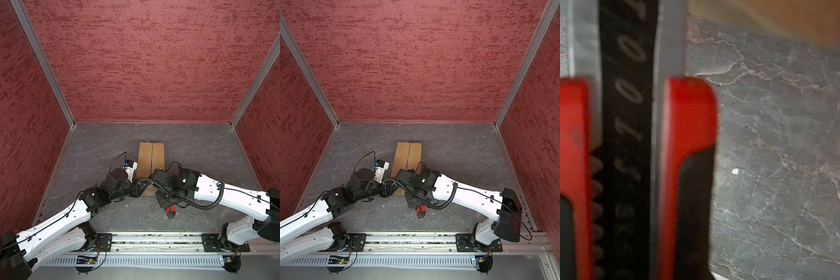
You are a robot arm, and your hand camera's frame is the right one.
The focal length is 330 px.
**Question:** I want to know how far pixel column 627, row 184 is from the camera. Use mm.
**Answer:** 61mm

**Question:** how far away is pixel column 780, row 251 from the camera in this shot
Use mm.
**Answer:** 285mm

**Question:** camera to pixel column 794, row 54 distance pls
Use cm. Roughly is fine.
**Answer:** 23cm

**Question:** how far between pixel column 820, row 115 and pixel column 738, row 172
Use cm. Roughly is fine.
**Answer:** 7cm

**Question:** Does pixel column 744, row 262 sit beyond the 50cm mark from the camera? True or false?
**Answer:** False

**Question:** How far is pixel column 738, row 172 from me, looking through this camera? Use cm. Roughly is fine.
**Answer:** 26cm

